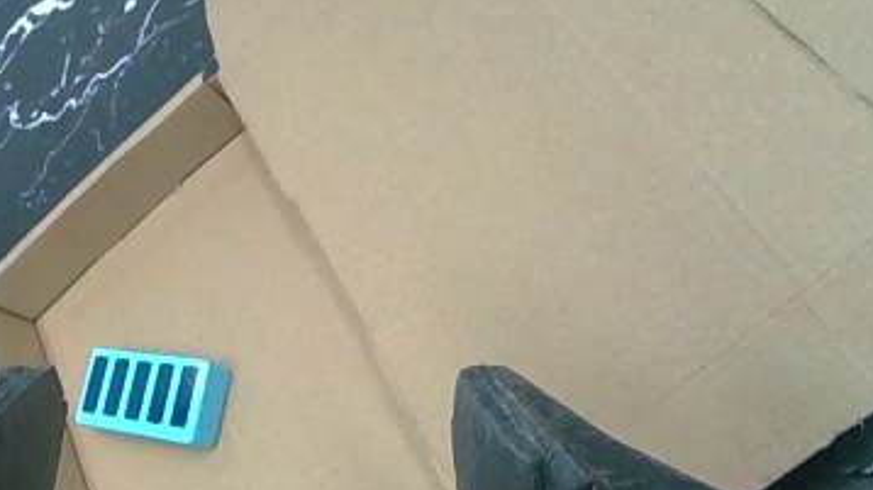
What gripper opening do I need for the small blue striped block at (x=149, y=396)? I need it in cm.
3.0 centimetres

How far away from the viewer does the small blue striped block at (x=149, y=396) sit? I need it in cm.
33.8 centimetres

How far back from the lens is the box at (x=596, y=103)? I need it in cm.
24.0 centimetres

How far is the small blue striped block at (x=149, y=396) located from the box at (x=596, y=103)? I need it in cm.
18.2 centimetres

